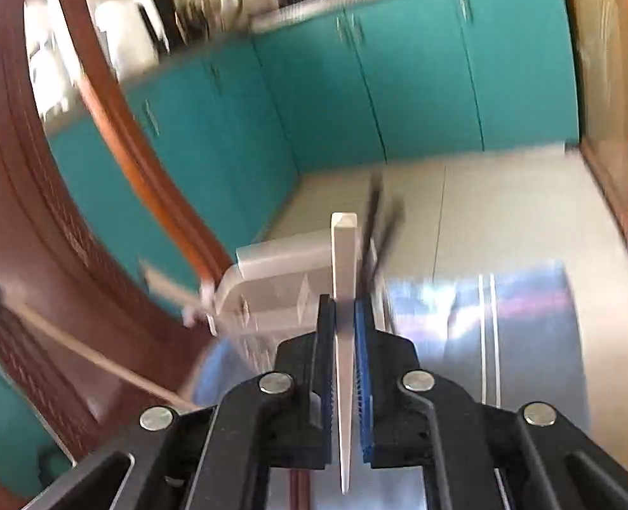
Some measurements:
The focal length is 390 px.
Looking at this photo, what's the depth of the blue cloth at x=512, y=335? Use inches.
14 in or so.

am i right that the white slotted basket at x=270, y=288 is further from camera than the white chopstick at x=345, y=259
yes

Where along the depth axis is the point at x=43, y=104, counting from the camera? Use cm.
It's 86 cm away.

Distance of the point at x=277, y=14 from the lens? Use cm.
It's roughly 140 cm from the lens.

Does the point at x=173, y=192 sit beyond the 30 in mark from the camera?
no

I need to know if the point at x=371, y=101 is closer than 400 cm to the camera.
yes

